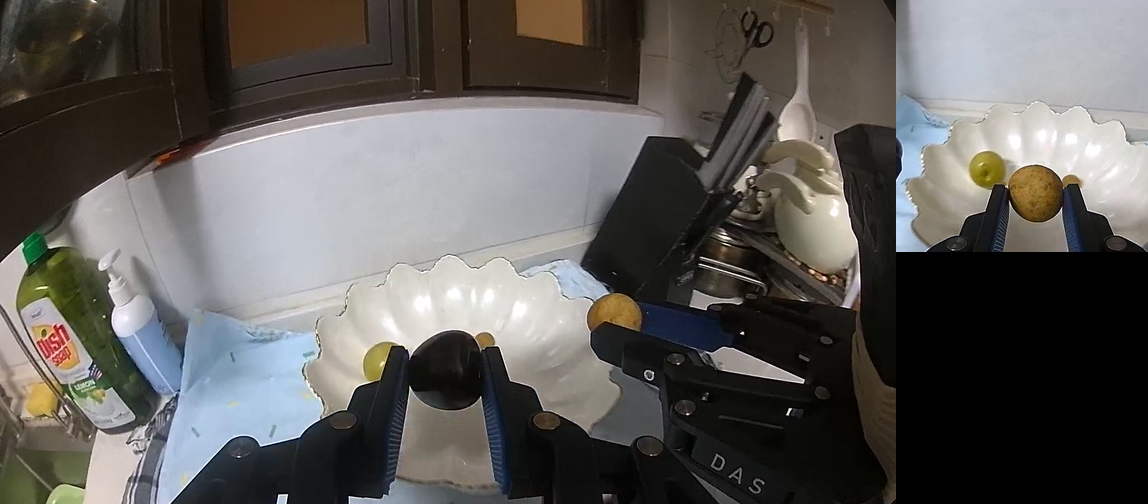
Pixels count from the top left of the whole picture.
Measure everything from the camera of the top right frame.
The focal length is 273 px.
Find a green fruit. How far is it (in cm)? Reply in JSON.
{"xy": [986, 166], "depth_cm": 32.7}
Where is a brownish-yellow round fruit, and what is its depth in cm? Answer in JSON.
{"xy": [1035, 193], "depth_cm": 11.2}
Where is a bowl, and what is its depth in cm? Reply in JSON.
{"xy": [1120, 159], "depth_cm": 33.6}
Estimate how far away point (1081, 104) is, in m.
0.414
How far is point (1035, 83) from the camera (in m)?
0.407
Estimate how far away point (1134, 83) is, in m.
0.377
